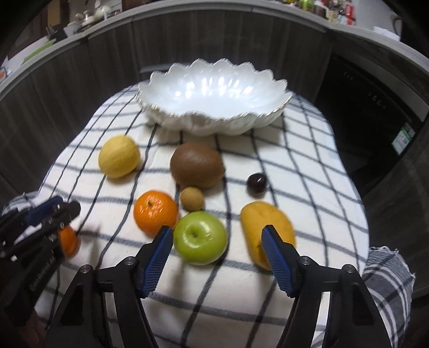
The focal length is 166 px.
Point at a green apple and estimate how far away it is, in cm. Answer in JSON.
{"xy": [199, 236], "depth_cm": 12.8}
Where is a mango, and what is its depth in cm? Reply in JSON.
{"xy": [264, 216], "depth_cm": 15.3}
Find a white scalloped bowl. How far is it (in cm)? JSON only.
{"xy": [214, 120], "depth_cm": 19.1}
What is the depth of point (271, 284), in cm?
14.0
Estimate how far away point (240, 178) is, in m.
0.216
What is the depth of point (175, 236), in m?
0.134
